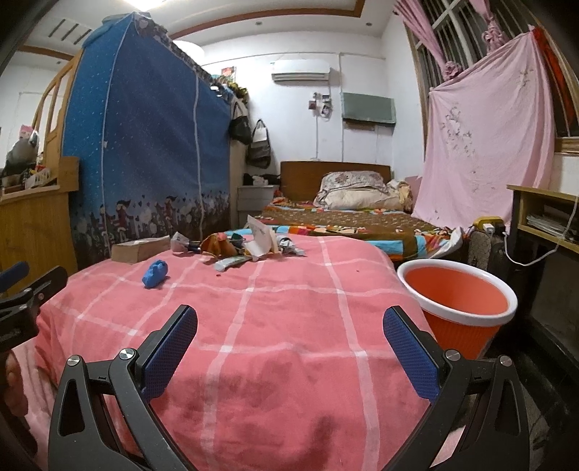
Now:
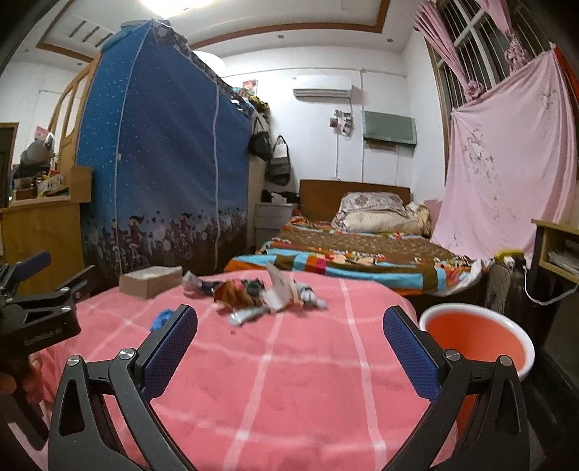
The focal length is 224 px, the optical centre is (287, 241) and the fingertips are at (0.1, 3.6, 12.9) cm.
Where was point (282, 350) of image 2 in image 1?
[263, 283]
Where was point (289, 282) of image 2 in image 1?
[269, 231]
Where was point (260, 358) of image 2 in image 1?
[242, 291]
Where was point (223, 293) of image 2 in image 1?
[208, 246]
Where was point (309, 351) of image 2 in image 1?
[287, 282]
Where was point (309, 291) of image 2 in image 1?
[288, 240]
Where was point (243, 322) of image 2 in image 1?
[228, 267]
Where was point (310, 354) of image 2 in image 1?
[288, 284]
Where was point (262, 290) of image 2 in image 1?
[245, 241]
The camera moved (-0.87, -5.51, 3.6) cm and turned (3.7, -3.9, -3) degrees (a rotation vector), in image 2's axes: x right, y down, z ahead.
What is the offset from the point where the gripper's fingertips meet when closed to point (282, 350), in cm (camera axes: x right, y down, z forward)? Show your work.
Same point in image 1: (263, 283)
Lens distortion: too large to triangulate
Estimated depth ≈ 23.1 cm
Right of the camera ≈ -0.5 cm
Down from the camera ≈ 12.3 cm
Offset = (right, down, depth) − fingertips = (-0.5, 12.3, 23.1) − (0.1, 3.6, 12.9) = (-0.6, 8.7, 10.2) cm
Would closing now pinch that exact spot? no
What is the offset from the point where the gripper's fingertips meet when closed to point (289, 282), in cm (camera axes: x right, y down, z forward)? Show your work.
Same point in image 1: (269, 231)
Lens distortion: small
With the camera's turn undone = (269, 231) rotated by (-3.7, 3.9, 3) degrees = (284, 245)
Shift in y = 245 − 282 = -37 px
Pixels from centre = 245 − 241 = 4 px
Depth = (focal length × move down − pixels from centre × move ahead) / shift = (224 × (-5.51) − 4 × 3.6) / (-37) = (-1234.24 − 14.4) / (-37) = -1248.64 / (-37) = 33.7 cm
Right of the camera = (x − centre x) × depth / focal length = (289 − 287) × 33.7 / 224 = 0.3 cm
Down from the camera = (y − centre y) × depth / focal length = (282 − 241) × 33.7 / 224 = 6.2 cm
Offset = (right, down, depth) − fingertips = (0.3, 6.2, 33.7) − (0.1, 3.6, 12.9) = (0.2, 2.6, 20.8) cm
Would closing now pinch that exact spot? no
